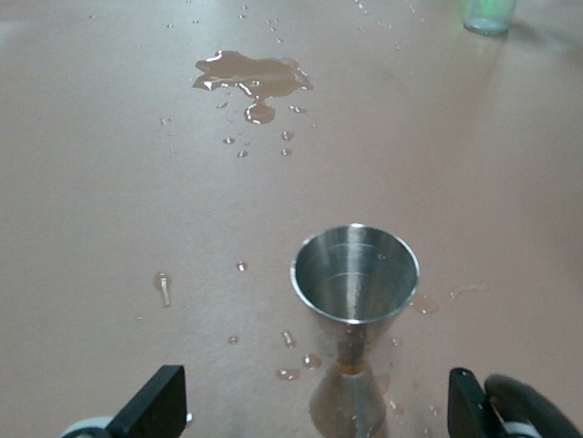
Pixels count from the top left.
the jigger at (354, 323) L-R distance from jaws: Right by 1.4 cm
